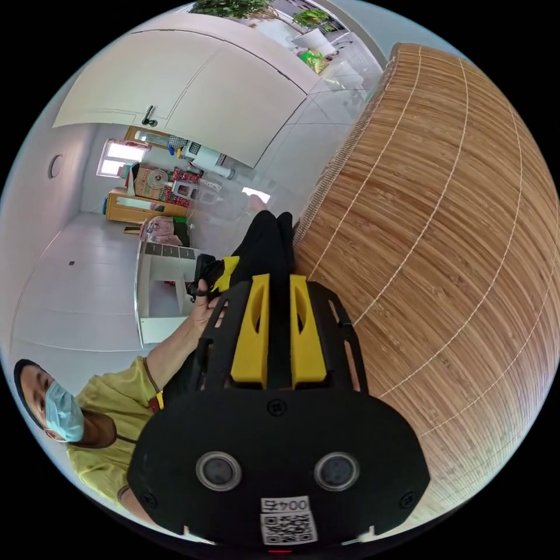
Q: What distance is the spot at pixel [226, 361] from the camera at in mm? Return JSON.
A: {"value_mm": 64}
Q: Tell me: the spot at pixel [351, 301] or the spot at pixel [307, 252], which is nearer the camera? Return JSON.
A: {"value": "spot at pixel [351, 301]"}
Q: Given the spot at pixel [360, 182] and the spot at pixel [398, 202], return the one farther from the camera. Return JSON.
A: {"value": "spot at pixel [360, 182]"}
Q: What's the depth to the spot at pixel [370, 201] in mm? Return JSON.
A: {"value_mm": 219}
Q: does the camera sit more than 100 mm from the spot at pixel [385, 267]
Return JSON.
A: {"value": true}
